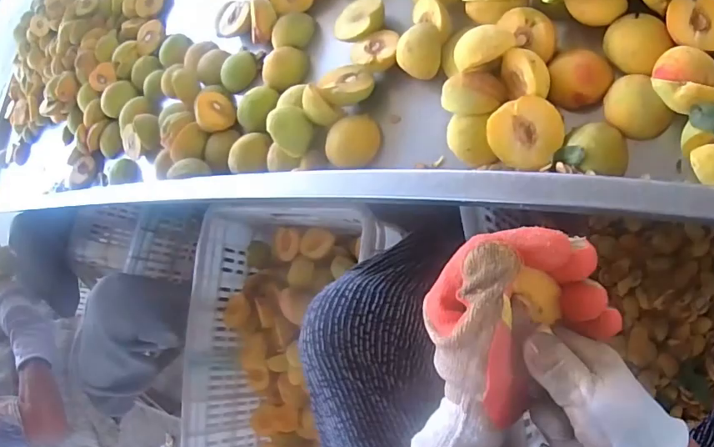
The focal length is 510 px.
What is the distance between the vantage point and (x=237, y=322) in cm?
88.3

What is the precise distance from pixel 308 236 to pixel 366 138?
365 millimetres

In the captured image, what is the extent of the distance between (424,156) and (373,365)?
20.4 cm

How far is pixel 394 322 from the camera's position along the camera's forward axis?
43.8 centimetres

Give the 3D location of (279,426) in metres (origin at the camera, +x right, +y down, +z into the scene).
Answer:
(-0.156, 0.367, 0.897)

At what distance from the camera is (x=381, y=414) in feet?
1.352

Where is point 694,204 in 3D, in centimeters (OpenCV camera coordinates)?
(23.4, -2.1, 30.6)

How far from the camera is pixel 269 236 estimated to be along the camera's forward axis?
3.122ft

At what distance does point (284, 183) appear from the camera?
559 mm

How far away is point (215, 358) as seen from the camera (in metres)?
0.861

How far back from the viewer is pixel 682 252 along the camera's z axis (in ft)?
2.058

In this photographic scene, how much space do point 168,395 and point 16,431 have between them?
22.77 inches

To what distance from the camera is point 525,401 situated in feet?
0.995

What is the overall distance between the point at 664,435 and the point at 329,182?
0.382 metres

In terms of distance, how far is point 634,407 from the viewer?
0.251 meters

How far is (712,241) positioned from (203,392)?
2.815ft

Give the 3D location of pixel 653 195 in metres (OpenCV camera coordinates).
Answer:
(0.209, -0.026, 0.322)

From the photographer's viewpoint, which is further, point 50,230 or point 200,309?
point 50,230

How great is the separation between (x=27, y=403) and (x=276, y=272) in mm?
517
